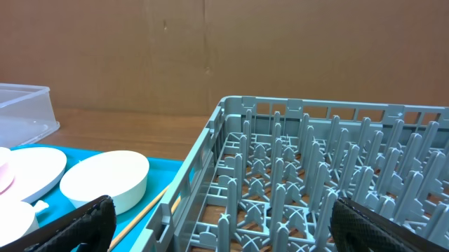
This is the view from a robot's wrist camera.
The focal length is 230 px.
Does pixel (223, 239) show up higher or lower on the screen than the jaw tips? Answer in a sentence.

In the 2D image, pixel (223, 239) appears lower than the jaw tips.

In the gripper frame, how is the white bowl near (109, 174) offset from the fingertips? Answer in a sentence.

Go 6.7 in to the left, 5.4 in down and 8.0 in forward.

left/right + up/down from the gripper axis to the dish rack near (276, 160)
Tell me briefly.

You'd move 2.7 in to the right and 3.6 in down.

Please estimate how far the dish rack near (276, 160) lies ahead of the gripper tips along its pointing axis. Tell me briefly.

About 6.9 in.

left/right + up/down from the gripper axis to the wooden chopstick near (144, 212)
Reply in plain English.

4.4 in to the left and 6.9 in down, then it's aligned.

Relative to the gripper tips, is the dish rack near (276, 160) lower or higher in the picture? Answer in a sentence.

In the picture, the dish rack near (276, 160) appears higher than the gripper tips.

